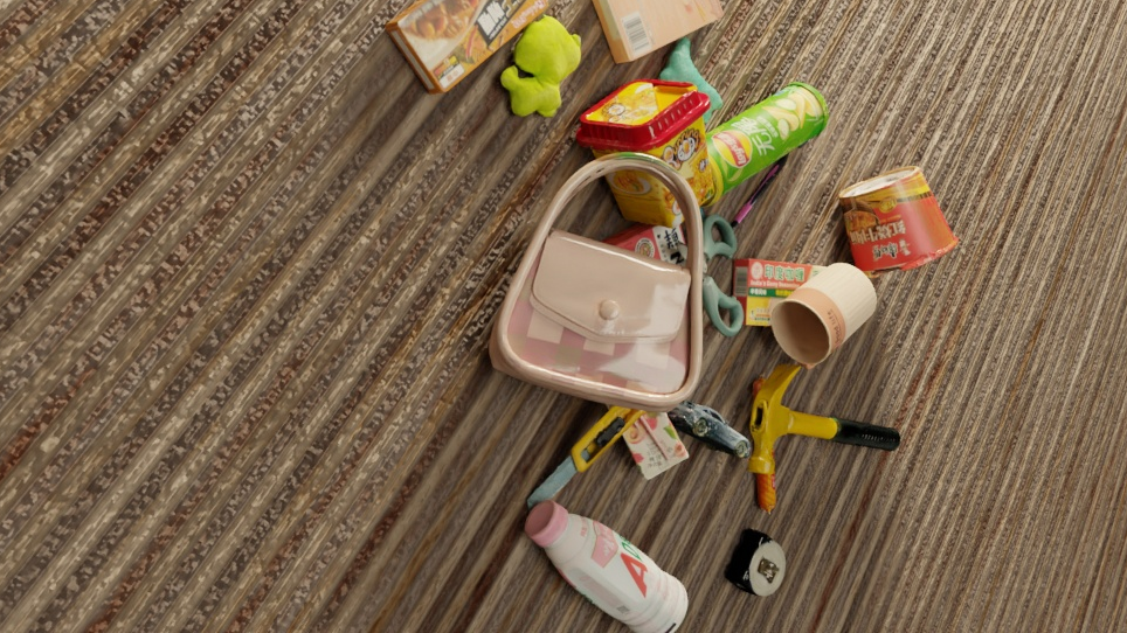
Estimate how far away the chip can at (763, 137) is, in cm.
122.1
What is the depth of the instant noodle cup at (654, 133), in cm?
109.6
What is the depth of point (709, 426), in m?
1.154
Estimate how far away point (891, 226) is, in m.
1.310
